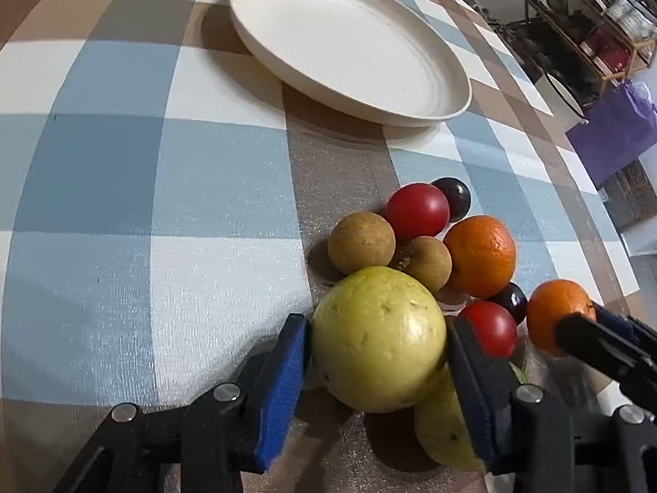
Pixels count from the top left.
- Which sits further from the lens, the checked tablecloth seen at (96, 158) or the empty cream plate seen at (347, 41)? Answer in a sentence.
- The empty cream plate is the more distant one.
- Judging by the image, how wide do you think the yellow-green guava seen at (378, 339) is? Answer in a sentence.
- I'd put it at 44 millimeters.
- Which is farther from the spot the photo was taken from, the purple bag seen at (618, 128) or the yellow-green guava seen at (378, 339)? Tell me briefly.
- Farther: the purple bag
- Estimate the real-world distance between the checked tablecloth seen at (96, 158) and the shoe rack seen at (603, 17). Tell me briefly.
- Estimated: 1701 millimeters.
